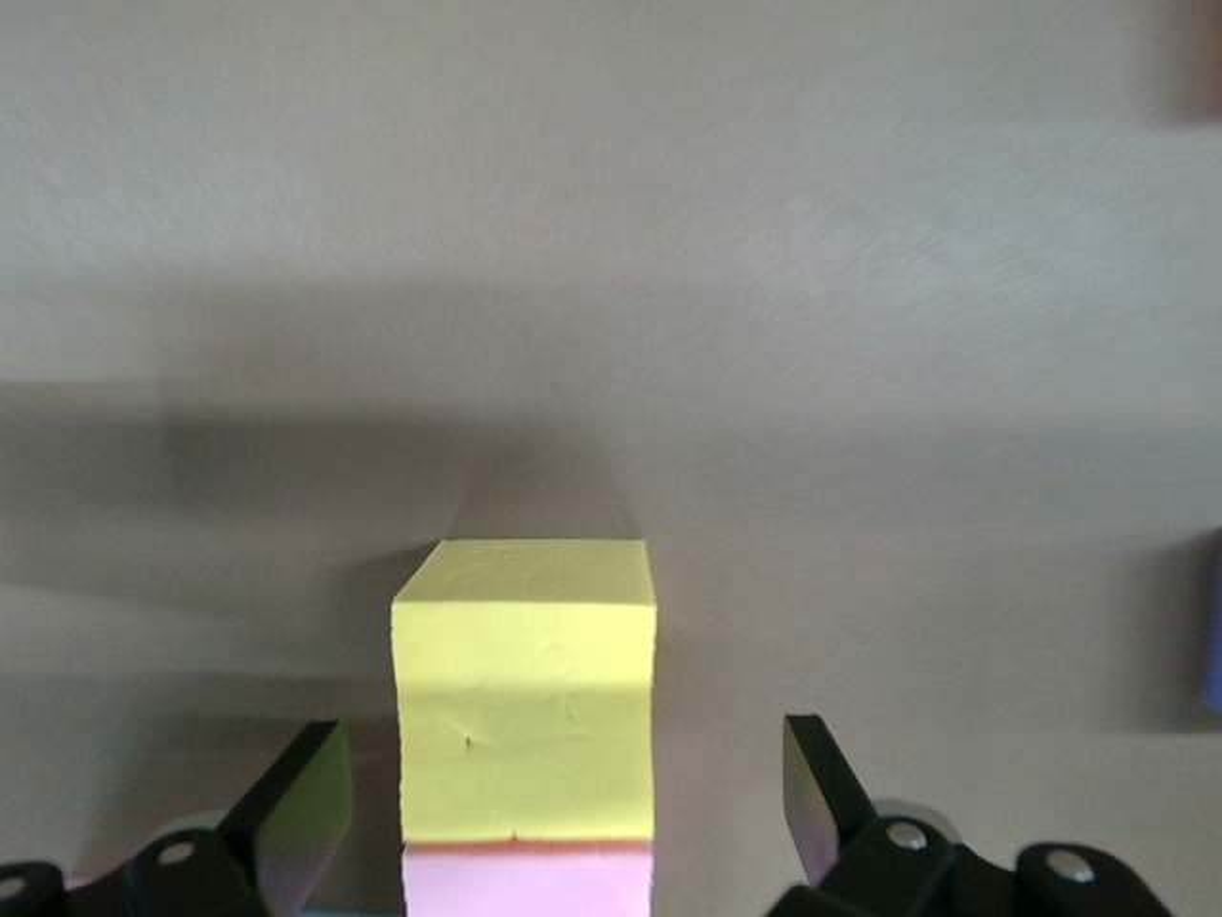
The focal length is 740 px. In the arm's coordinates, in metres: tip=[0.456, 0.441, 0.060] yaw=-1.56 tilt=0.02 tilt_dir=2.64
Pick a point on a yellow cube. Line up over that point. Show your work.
Yellow cube: at (526, 715)
Going straight down, the gripper lands at: (568, 716)
Offset right in the image ≈ -0.009 m
Offset up in the image ≈ 0.001 m
Image right, in the arm's axes = (cos(yaw), sin(yaw)) = (cos(-1.56), sin(-1.56)) = (0.011, -1.000)
Image up, in the arm's axes = (-sin(yaw), cos(yaw)) = (1.000, 0.011)
Move = offset right · image right + offset up · image up = -0.009 · (0.011, -1.000) + 0.001 · (1.000, 0.011) = (0.001, 0.009) m
New position = tip + move = (0.456, 0.441) + (0.001, 0.009) = (0.457, 0.450) m
Distance to move = √(0.001² + 0.009²) = 0.009 m
Lined up already (within 0.02 m)? 0.009 < 0.02, so yes
